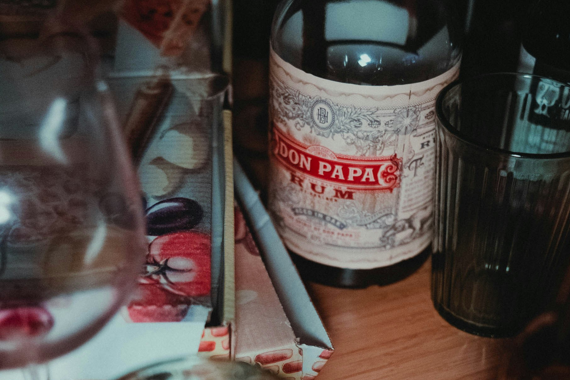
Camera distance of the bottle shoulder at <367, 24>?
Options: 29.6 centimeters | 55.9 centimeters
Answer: 55.9 centimeters
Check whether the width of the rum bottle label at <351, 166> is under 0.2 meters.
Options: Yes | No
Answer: Yes
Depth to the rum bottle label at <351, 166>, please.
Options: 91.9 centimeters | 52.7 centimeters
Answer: 52.7 centimeters
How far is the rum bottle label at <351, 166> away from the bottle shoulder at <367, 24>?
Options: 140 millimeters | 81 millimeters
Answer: 81 millimeters
